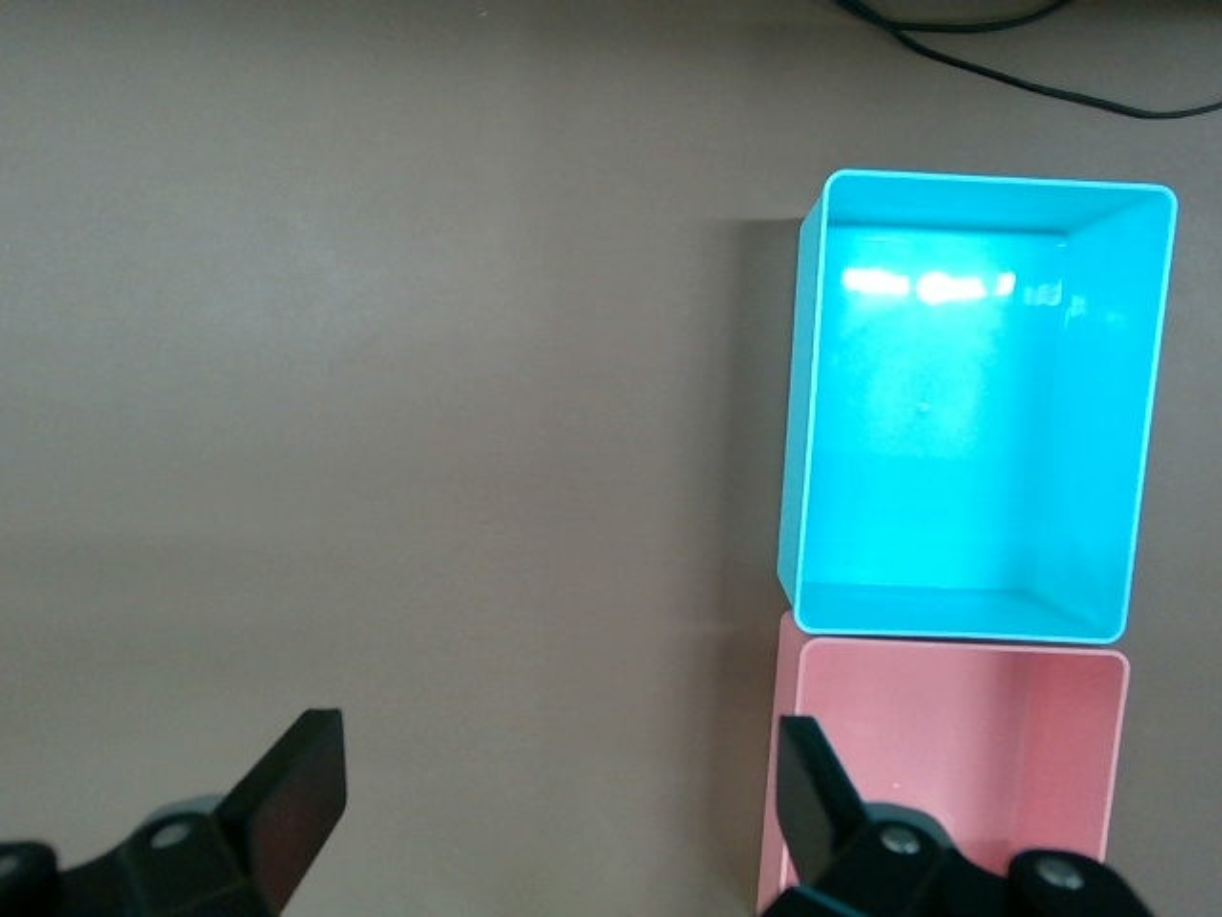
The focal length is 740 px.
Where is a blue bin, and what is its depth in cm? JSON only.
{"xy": [978, 316], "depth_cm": 60.2}
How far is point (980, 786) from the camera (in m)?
0.642
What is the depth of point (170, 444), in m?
0.610
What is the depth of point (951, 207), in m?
0.545
